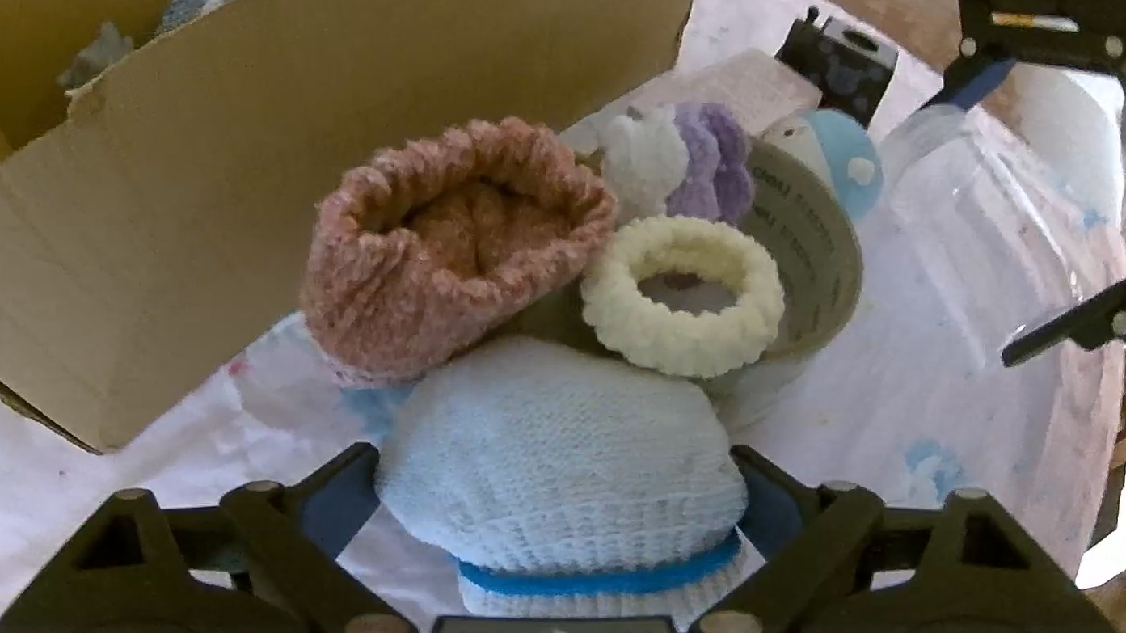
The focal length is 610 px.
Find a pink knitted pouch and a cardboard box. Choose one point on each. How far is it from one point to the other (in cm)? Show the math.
Pink knitted pouch: at (454, 230), depth ≈ 11.8 cm
Cardboard box: at (104, 252), depth ≈ 11.4 cm
Gap in the image plane ≈ 8.5 cm
Depth gap = 11.8 - 11.4 = 0.4 cm
Distance = √(gap in the image plane² + depth gap²) = √(8.5² + 0.4²) = 8.5 cm
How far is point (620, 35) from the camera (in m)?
0.211
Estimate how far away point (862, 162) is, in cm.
17.7
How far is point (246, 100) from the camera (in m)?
0.118
